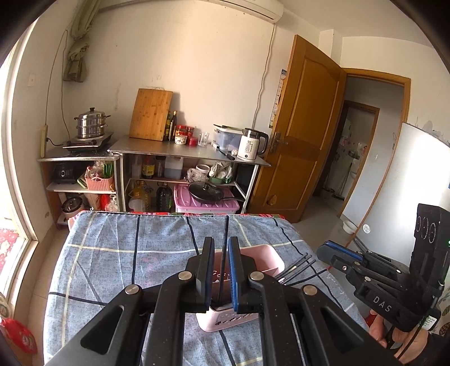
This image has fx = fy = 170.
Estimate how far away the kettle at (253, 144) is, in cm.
125.9
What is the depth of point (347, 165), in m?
3.139
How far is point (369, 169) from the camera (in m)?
1.949
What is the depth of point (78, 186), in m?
0.962
